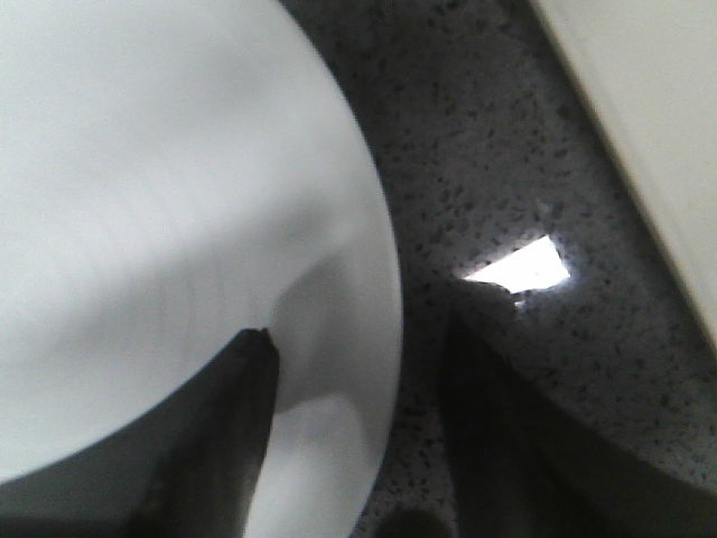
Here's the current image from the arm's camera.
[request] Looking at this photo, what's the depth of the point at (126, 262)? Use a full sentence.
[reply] Seen from the camera, the point at (126, 262) lies at a depth of 124 mm.
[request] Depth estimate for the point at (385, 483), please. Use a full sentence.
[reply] The point at (385, 483) appears at a camera distance of 129 mm.
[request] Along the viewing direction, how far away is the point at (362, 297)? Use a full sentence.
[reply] The camera is separated from the point at (362, 297) by 119 mm.
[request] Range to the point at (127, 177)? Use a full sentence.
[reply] By my estimate, the point at (127, 177) is 122 mm from the camera.
